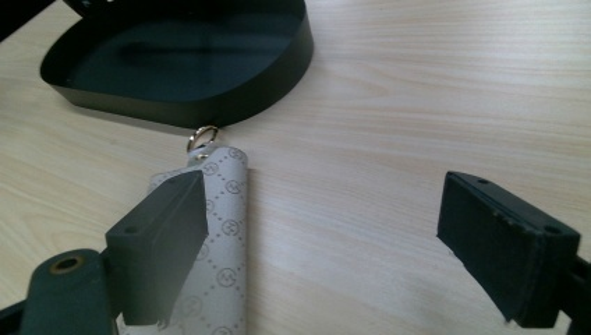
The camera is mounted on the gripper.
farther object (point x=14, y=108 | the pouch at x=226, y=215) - point x=14, y=108
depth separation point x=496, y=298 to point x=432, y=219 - 0.079 metres
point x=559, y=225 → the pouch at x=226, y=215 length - 0.131 metres
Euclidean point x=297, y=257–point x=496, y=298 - 0.100 metres
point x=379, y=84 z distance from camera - 0.211 metres
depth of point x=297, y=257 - 0.159 metres
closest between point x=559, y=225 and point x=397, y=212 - point x=559, y=225
